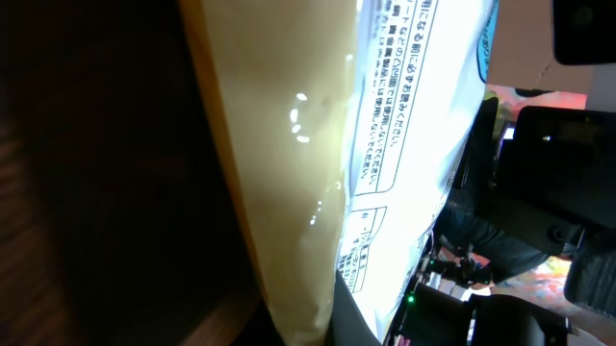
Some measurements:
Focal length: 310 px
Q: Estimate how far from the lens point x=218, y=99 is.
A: ~0.055 metres
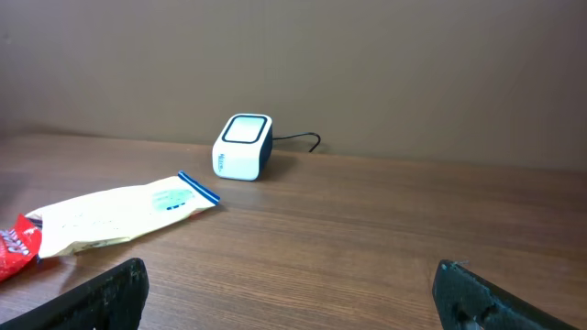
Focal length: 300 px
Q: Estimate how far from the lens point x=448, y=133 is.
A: ~0.564 metres
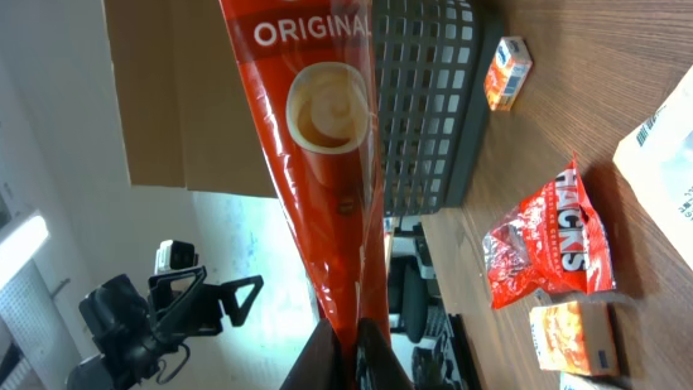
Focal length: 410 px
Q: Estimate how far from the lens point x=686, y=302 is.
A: ~0.242 metres
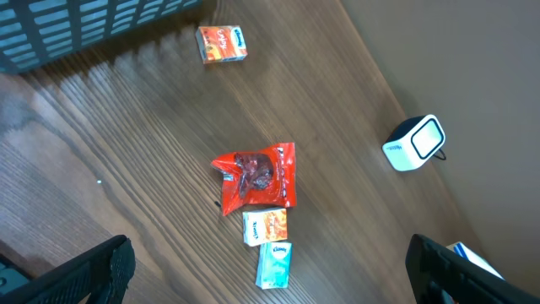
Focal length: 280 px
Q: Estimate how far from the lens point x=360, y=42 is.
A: ~0.655 metres
